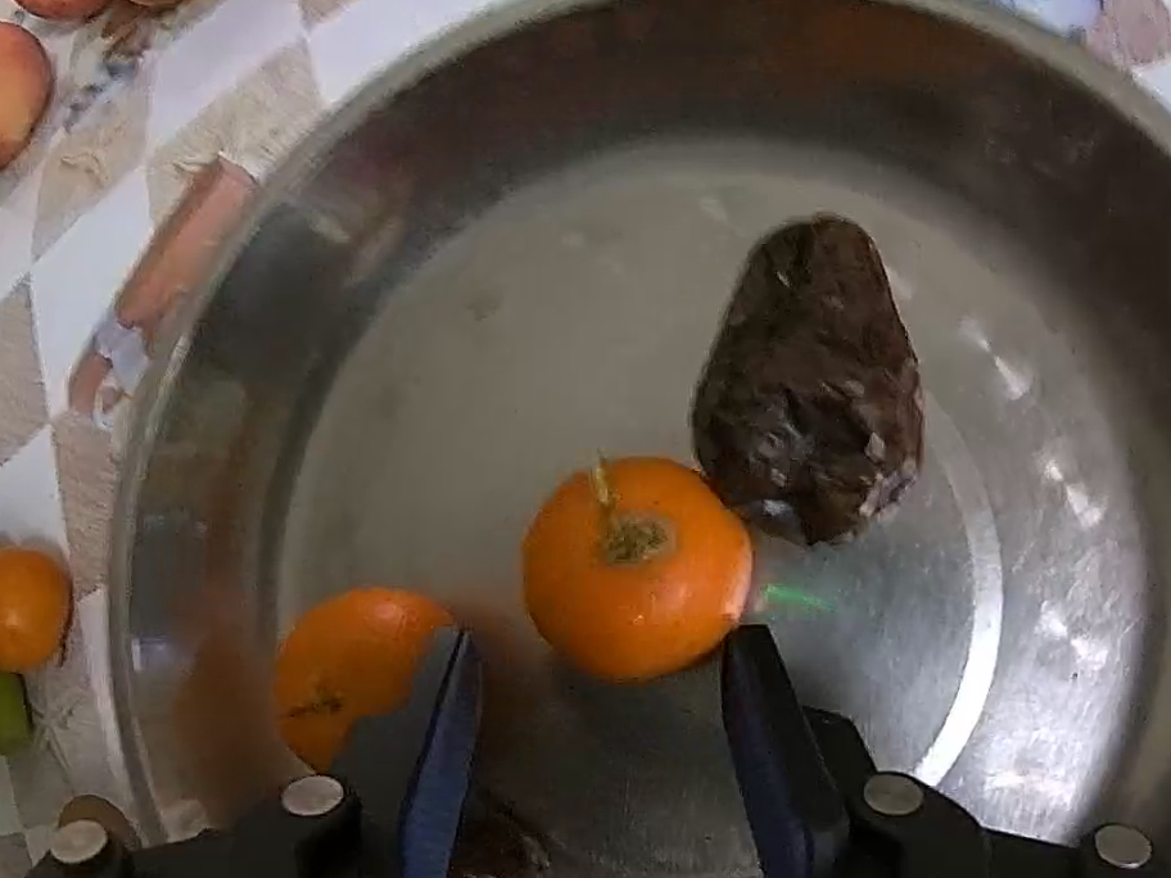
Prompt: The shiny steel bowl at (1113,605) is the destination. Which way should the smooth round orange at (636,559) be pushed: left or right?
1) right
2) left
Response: 1

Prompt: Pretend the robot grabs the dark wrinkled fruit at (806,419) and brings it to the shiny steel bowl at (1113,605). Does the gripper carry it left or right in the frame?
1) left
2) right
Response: 2

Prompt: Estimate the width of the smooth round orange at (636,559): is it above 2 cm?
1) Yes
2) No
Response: 1

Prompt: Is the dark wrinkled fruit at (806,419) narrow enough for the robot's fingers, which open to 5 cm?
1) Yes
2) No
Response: 1

